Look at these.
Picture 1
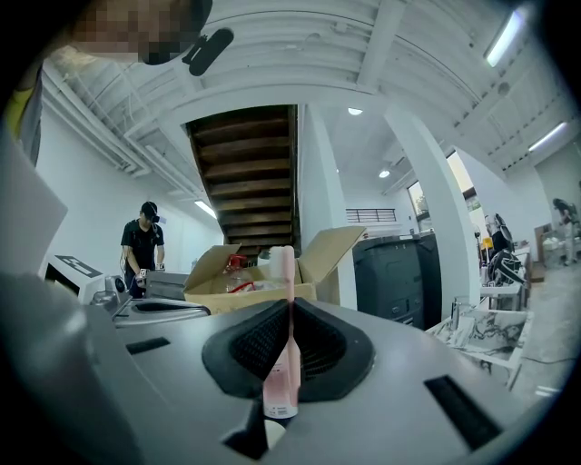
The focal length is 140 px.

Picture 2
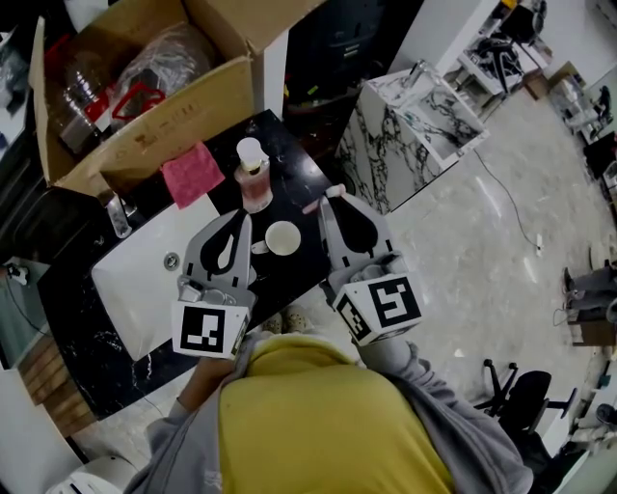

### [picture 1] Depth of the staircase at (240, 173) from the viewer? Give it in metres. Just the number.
1.62

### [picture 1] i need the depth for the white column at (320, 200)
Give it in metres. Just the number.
0.99

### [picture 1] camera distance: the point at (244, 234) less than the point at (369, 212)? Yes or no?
Yes

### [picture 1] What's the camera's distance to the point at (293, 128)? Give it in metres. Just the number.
1.32

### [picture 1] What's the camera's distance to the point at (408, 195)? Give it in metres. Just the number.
5.29

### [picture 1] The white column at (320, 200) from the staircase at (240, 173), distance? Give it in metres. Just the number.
1.20

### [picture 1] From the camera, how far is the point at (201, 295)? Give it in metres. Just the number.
0.43

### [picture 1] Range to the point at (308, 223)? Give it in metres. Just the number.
1.61

